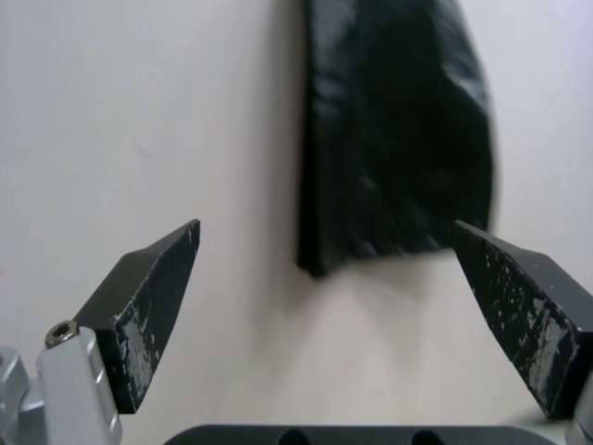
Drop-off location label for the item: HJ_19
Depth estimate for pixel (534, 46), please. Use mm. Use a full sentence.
From the look of it, pixel (534, 46) is 555 mm from the camera.
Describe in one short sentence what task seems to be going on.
The gripper seems to be approaching a black, shiny item on a pale surface, perhaps to pick it up.
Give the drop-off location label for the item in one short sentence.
The drop-off location label is HJ_19.
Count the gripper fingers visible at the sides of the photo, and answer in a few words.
Two gripper fingers.
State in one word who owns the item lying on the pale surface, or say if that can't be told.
Unknown
